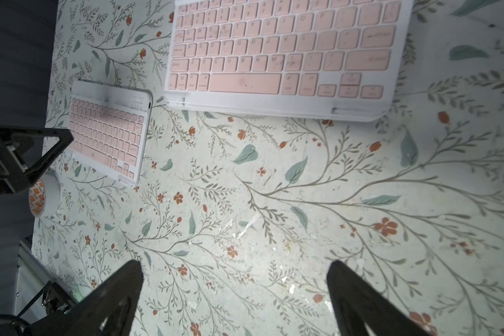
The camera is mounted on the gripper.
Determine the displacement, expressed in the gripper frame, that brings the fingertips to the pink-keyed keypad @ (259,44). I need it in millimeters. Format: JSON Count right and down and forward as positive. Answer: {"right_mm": 22, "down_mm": -102, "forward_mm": 168}
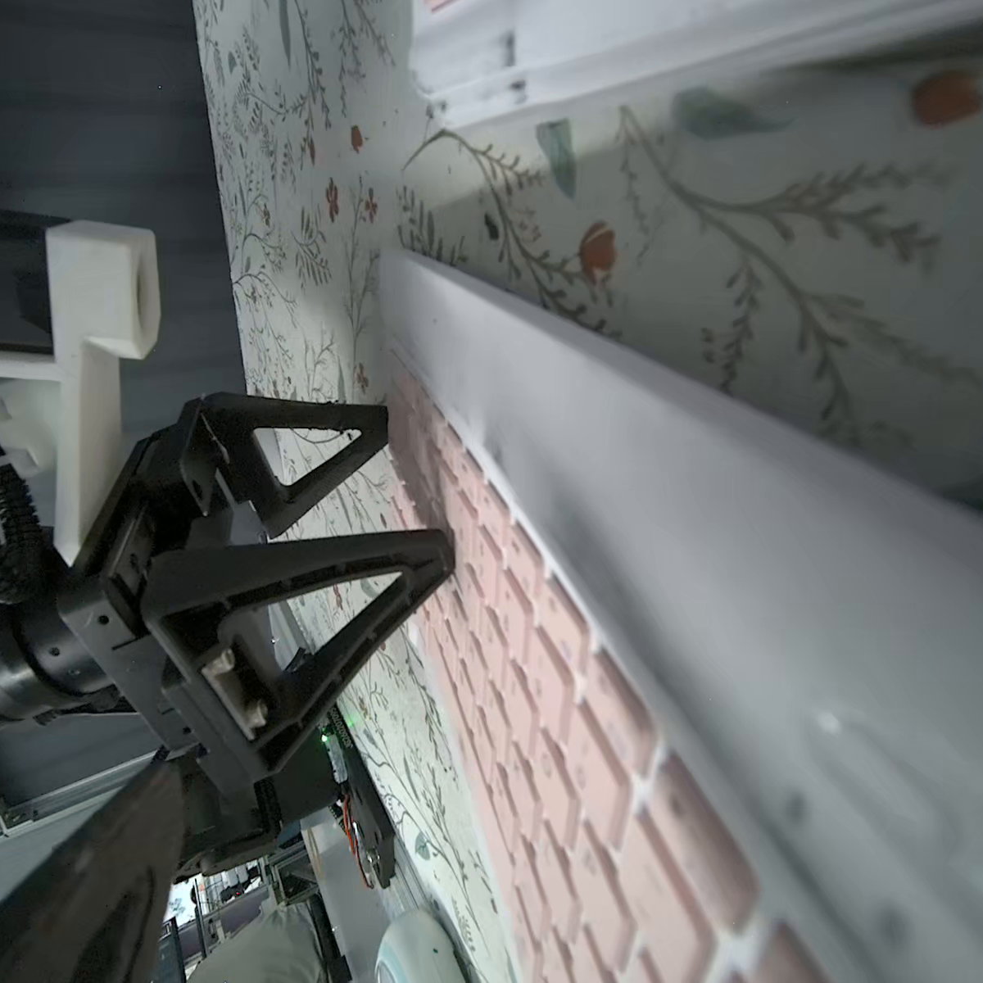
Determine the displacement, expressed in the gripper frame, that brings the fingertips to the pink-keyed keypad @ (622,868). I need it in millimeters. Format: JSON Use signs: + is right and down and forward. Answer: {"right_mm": 38, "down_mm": 19, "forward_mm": 0}
